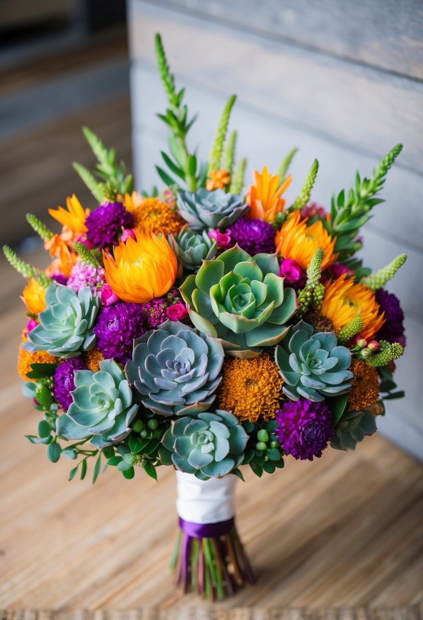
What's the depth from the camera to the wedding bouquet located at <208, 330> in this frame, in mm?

701

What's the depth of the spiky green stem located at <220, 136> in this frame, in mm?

795

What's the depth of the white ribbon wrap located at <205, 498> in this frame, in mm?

827

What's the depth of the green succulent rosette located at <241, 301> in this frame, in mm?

705

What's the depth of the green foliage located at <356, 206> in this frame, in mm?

793

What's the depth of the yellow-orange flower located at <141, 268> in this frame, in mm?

700

